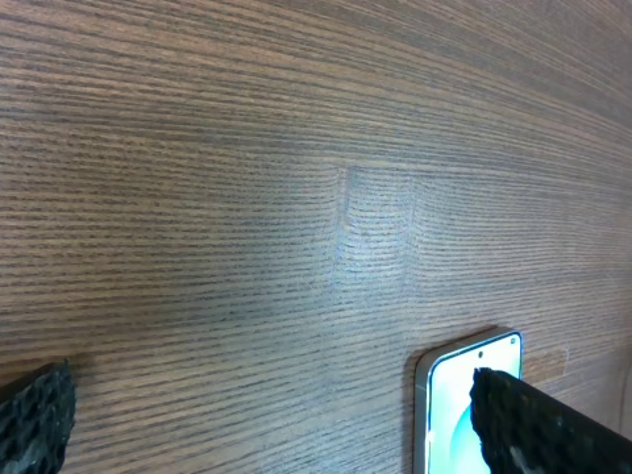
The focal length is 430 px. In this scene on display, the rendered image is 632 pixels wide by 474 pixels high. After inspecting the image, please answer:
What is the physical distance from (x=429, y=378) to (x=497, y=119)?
0.121m

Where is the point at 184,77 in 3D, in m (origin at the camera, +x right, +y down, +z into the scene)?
(-0.036, -0.043, 0.113)

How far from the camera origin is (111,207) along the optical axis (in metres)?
0.104

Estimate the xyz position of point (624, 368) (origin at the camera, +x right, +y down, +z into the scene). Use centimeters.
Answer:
(22.8, 9.7, 33.3)

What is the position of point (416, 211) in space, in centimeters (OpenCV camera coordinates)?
(4.0, -1.0, 17.5)

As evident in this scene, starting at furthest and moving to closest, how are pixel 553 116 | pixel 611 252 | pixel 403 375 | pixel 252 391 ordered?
pixel 611 252 → pixel 553 116 → pixel 403 375 → pixel 252 391

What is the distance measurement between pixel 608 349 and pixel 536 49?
8.48 inches

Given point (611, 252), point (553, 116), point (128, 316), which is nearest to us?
point (128, 316)

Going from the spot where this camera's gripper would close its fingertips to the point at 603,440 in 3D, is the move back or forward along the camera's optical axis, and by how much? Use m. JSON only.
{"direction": "back", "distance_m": 0.029}

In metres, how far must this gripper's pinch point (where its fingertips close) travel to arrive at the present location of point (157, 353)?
0.040

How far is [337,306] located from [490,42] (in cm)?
13.8

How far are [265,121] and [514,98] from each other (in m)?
0.141

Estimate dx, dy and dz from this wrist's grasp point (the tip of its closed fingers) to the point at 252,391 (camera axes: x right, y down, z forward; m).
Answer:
(-0.012, 0.015, 0.039)

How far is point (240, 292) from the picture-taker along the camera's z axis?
0.128 m

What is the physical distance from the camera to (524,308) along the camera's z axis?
0.234 meters

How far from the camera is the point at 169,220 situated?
113 millimetres

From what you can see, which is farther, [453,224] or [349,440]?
[453,224]

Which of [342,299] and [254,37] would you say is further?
[342,299]

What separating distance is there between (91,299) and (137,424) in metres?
0.038

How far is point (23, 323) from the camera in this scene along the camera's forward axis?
0.094m

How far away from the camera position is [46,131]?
0.094 metres

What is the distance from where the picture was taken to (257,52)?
0.412 feet

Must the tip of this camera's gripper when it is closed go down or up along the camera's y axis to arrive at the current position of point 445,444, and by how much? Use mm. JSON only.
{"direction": "down", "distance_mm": 56}

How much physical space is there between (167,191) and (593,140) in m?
0.260

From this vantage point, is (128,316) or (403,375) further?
(403,375)

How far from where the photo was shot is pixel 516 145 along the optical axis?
0.709ft

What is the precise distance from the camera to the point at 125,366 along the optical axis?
0.109 metres
